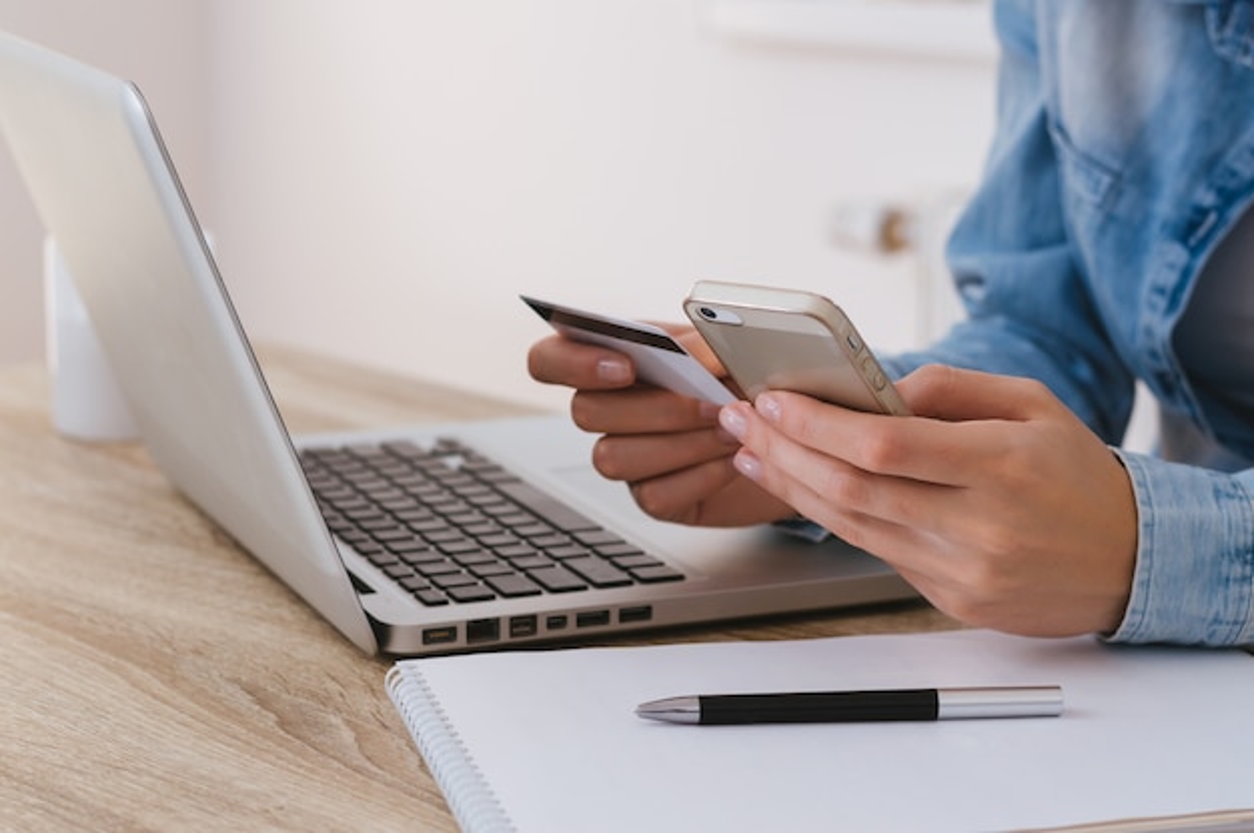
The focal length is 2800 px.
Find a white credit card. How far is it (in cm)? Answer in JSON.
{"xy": [640, 349], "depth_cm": 105.0}
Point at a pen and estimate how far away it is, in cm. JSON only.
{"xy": [860, 705], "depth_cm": 93.2}
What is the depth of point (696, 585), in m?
1.05
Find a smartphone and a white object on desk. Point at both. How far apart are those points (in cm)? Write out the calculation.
Smartphone: at (790, 345), depth ≈ 93.8 cm
White object on desk: at (79, 363), depth ≈ 134.9 cm
Offset across the image ≈ 31.9 cm
Depth offset = 134.9 - 93.8 = 41.1 cm
Straight-line distance = √(offset across the image² + depth offset²) = √(31.9² + 41.1²) = 52.0 cm
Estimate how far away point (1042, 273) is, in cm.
133.4
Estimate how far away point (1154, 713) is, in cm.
95.0
